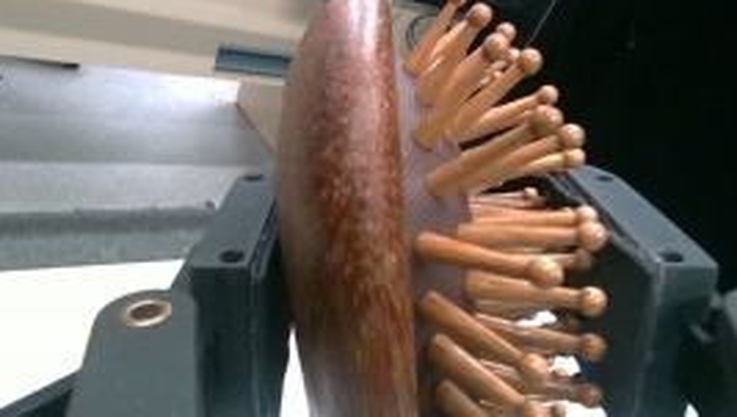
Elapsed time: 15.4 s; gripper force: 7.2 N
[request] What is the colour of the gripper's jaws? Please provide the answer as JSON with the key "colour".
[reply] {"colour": "dark grey"}
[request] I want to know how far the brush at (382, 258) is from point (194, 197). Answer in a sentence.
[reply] It's about 1.54 m.
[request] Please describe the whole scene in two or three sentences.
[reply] A glossy brown brush stands between the dark jaws of a gripper, with its light wooden, round-tipped pegs pointing towards the right. Behind it on the left are pale and grey surfaces, while the background at the upper right is very dark.
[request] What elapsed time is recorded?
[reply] 15.4 s
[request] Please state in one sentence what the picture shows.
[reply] The picture shows a brown wooden brush with ball-tipped wooden bristles positioned between the two dark jaws of a gripper.
